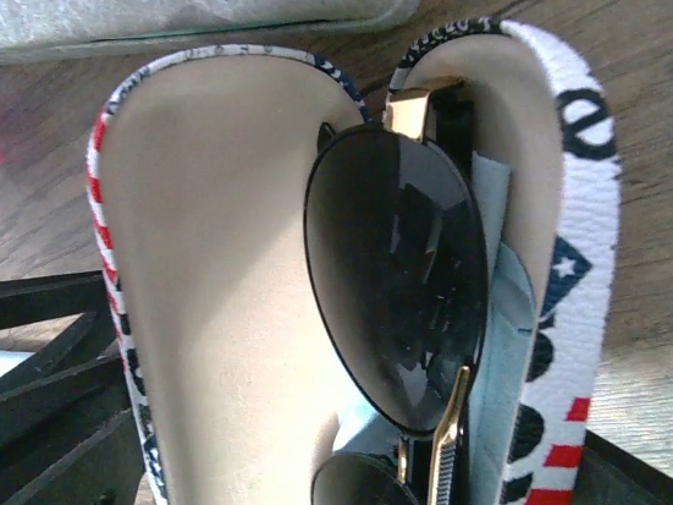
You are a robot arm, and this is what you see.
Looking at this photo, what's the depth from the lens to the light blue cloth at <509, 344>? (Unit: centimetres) 7.3
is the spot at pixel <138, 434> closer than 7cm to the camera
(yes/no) no
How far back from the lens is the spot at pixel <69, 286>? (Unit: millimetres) 130
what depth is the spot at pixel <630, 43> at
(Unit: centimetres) 9.0
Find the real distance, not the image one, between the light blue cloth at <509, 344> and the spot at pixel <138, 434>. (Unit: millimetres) 73
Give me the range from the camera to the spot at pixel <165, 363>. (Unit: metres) 0.099
